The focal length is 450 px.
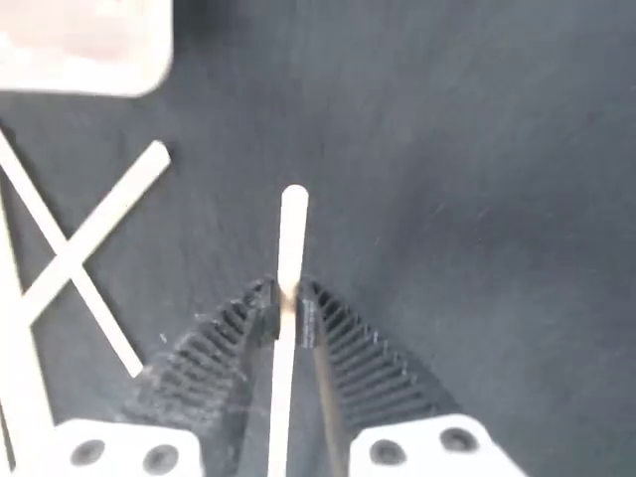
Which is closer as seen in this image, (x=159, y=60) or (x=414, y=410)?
(x=414, y=410)

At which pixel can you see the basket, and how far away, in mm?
(84, 45), 172 mm

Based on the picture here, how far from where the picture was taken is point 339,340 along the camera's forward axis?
0.106 m

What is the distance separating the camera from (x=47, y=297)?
192 mm

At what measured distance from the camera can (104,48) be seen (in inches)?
6.75

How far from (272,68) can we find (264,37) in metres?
0.011

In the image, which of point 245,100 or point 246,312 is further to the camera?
point 245,100

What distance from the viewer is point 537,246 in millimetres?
181

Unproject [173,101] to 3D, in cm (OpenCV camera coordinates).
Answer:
(-5.4, -5.0, 17.5)

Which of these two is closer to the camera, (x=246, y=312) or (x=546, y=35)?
(x=246, y=312)

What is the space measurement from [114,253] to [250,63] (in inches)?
3.75

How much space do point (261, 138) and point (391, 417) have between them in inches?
4.78

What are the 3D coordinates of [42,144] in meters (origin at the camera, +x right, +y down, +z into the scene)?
(-0.107, -0.035, 0.180)

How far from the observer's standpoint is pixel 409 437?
2.99 inches

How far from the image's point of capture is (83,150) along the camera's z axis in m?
0.180

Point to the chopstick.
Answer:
[293, 213]

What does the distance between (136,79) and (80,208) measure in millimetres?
57

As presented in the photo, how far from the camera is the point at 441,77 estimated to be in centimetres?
17.0

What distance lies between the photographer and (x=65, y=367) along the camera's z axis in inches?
7.80
